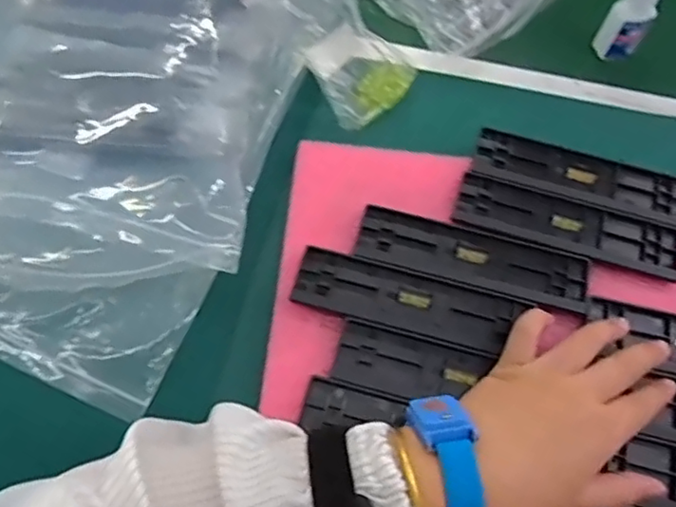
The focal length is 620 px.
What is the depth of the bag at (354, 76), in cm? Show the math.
Edges: (334, 29), (390, 108)
True size ~ 7.8 cm
Size in the image = sqrt((390 - 334)**2 + (108 - 29)**2) = 97 px
Depth = focal length * true size / size in the image = 620 * 7.8 / 97 = 49.9 cm
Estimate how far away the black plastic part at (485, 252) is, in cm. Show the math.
Edges: (360, 229), (586, 287)
True size ~ 16.1 cm
Size in the image = sqrt((586 - 360)**2 + (287 - 229)**2) = 233 px
Depth = focal length * true size / size in the image = 620 * 16.1 / 233 = 42.8 cm
